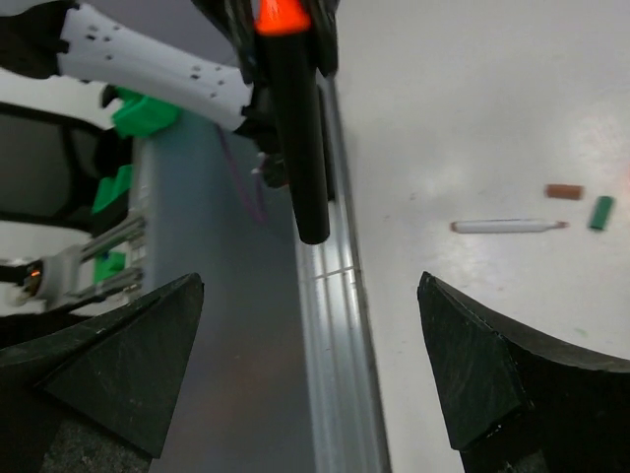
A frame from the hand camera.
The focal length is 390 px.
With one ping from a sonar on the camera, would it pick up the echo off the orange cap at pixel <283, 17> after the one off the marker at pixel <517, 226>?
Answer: no
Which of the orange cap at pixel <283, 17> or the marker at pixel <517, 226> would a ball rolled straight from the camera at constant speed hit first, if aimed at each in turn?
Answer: the orange cap
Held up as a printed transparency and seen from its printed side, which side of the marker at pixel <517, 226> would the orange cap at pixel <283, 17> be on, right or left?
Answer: left
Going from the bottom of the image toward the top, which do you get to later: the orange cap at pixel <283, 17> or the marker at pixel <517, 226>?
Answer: the orange cap
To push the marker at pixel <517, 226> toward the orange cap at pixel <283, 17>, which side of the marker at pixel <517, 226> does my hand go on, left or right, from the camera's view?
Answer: right
